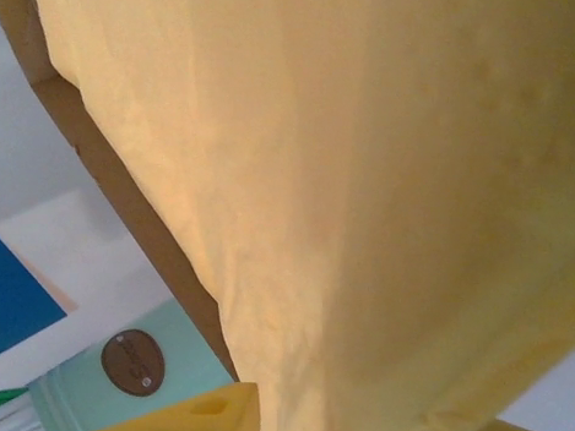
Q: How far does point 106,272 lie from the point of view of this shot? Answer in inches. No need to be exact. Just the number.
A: 23
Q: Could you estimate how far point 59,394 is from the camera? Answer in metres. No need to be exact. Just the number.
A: 0.34
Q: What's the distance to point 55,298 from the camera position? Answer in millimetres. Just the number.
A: 550
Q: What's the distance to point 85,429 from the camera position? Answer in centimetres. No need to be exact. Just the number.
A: 33
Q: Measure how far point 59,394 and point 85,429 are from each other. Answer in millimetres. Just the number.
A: 31
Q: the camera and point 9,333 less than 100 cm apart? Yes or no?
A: Yes
